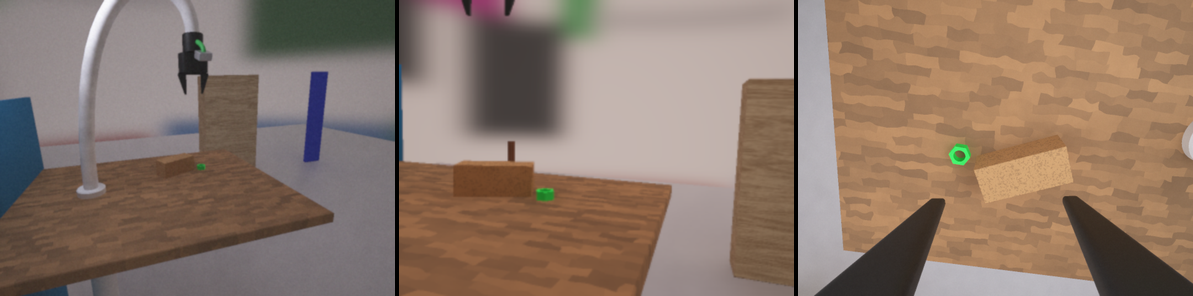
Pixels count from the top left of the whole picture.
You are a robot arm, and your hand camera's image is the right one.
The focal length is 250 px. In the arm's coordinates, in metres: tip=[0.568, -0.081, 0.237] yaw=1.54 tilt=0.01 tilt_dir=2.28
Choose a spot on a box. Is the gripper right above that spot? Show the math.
Box: pixel (1023, 169)
Spot straight below the gripper: (999, 98)
Gap right in the image ≈ 0.034 m
Gap up in the image ≈ -0.100 m
Image right, in the arm's axes = (cos(yaw), sin(yaw)) = (cos(1.54), sin(1.54)) = (0.031, 1.000)
Image up, in the arm's axes = (-sin(yaw), cos(yaw)) = (-1.000, 0.031)
Move = gap right × image right + gap up × image up = 0.034 × (0.031, 1.000) + (-0.100) × (-1.000, 0.031) = (0.101, 0.031) m
New position = tip + move = (0.568, -0.081) + (0.101, 0.031) = (0.669, -0.050) m
Length of the move = √(0.101² + 0.031²) = 0.106 m
Lined up (within 0.02 m)? 0.106 ≥ 0.02, so no
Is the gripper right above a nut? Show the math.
Nut: pixel (957, 159)
Spot straight below the gripper: (999, 98)
Gap right in the image ≈ -0.077 m
Gap up in the image ≈ -0.102 m
Image right, in the arm's axes = (cos(yaw), sin(yaw)) = (cos(1.54), sin(1.54)) = (0.031, 1.000)
Image up, in the arm's axes = (-sin(yaw), cos(yaw)) = (-1.000, 0.031)
Move = gap right × image right + gap up × image up = -0.077 × (0.031, 1.000) + (-0.102) × (-1.000, 0.031) = (0.100, -0.080) m
New position = tip + move = (0.568, -0.081) + (0.100, -0.080) = (0.668, -0.161) m
Length of the move = √(0.100² + (-0.080)²) = 0.128 m
Lined up (within 0.02 m)? 0.128 ≥ 0.02, so no
